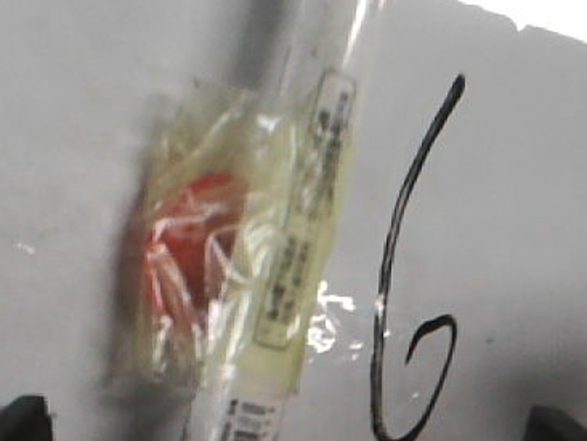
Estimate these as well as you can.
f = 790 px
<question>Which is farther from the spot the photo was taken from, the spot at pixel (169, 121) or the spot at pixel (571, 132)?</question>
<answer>The spot at pixel (571, 132).</answer>
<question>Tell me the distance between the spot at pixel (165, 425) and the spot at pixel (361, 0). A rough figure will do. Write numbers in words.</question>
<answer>Nine centimetres.</answer>
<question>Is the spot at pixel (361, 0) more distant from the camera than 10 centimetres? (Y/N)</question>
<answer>Y.</answer>
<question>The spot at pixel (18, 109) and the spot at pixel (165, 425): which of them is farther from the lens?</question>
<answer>The spot at pixel (165, 425).</answer>
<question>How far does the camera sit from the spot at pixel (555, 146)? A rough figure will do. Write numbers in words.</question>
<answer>Twenty-two centimetres.</answer>
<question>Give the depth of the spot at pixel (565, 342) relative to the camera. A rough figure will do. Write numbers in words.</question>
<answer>Twenty-three centimetres.</answer>
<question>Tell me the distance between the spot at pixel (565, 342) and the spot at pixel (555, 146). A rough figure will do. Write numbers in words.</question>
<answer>Six centimetres.</answer>
